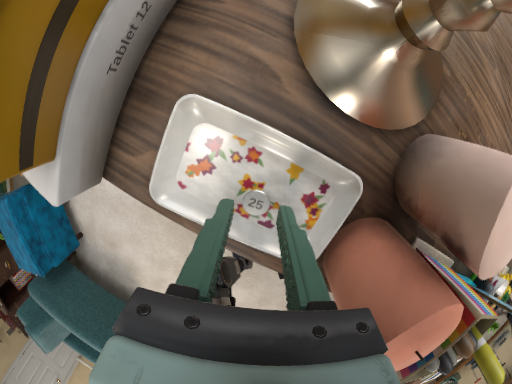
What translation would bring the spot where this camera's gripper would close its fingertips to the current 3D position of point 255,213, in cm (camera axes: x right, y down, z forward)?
(0.0, 0.3, 1.4)

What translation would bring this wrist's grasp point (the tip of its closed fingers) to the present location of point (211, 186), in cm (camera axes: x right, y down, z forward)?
(-3.8, -2.1, 0.9)

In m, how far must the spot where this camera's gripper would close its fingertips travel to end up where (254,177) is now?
0.028

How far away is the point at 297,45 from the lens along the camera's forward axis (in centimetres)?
13.0

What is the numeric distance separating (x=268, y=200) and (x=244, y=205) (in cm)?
2.1

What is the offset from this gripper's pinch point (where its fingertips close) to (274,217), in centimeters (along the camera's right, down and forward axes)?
(1.7, 0.7, 1.7)

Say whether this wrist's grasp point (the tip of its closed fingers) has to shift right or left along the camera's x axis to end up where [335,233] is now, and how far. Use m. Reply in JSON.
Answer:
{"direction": "right", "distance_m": 0.072}

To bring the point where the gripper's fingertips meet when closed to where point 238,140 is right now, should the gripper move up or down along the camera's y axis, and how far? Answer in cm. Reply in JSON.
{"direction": "up", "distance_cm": 5.7}

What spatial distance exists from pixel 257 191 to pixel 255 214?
0.022 metres

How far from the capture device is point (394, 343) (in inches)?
2.96

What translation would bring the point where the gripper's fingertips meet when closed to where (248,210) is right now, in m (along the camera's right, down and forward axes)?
(-0.006, 0.000, 0.013)

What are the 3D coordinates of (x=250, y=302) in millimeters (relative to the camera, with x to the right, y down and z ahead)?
(-38, 758, 1281)

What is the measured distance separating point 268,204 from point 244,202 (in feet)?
0.068

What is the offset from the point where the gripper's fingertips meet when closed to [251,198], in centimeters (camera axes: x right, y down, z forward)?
(-0.4, -1.0, 0.9)

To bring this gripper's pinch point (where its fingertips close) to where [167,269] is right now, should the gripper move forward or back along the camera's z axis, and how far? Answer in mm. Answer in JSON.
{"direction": "forward", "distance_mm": 1040}

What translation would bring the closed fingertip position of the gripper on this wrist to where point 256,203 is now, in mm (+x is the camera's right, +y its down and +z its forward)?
(1, -6, 11)

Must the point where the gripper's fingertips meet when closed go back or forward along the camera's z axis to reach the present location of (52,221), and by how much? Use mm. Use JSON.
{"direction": "forward", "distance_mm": 702}

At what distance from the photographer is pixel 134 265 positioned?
4.000 ft

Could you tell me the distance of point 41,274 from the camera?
0.692m

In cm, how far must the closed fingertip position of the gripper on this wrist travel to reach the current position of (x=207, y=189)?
4.7
